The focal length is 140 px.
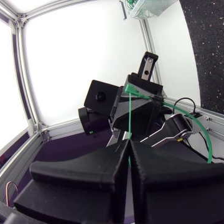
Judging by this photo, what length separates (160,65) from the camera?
2.346 ft

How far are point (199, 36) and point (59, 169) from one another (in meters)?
0.497

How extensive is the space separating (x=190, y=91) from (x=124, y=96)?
1.548ft

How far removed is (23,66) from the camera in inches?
26.39

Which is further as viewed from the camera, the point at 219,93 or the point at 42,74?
the point at 42,74

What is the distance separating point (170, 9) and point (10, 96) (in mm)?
865

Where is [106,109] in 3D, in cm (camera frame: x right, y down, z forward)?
(-0.8, -0.4, 21.0)

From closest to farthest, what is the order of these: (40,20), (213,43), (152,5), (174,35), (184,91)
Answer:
(213,43)
(152,5)
(174,35)
(184,91)
(40,20)

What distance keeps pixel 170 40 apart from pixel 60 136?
76.7cm

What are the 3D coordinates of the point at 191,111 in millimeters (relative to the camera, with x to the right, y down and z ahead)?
(312, 2, 493)

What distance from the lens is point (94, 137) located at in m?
2.960

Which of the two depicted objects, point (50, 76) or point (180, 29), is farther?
point (50, 76)

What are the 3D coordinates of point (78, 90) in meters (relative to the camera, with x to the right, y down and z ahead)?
(-0.188, -0.117, 0.771)

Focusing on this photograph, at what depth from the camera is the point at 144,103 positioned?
0.361 feet

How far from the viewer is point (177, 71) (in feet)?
1.879

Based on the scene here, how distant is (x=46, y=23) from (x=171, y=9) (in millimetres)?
686

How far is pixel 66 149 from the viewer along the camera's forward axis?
2946 millimetres

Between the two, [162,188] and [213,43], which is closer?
[162,188]

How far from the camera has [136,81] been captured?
0.175m

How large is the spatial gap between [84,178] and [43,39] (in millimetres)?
872

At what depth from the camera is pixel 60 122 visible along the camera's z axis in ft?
2.613

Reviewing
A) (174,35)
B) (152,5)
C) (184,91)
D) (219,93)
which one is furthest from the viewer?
(184,91)

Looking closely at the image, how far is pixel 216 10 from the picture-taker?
0.744 ft
